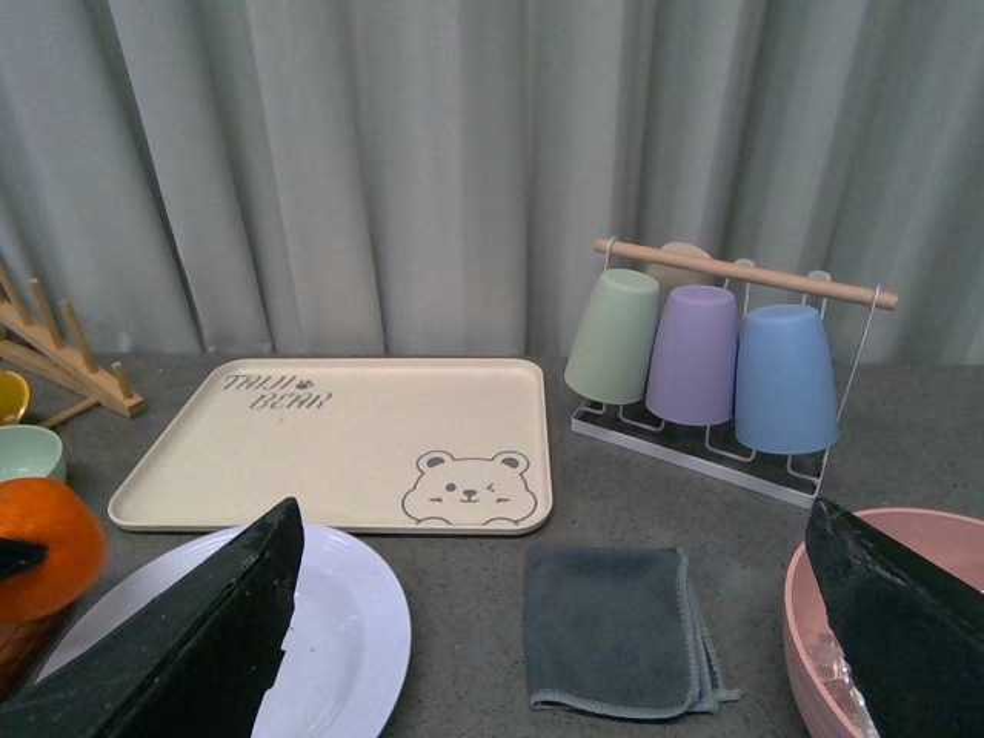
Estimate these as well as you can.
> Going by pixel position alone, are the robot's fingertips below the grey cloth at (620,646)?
no
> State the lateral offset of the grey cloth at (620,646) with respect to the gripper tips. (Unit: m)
0.07 m to the right
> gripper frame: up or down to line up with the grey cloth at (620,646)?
down
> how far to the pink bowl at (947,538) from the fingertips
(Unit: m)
roughly 0.40 m
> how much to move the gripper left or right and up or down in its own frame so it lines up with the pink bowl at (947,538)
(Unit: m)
0.27 m to the right, then 0.21 m down
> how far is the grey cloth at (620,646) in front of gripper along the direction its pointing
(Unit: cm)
roughly 18 cm
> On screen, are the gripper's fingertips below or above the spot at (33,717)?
above
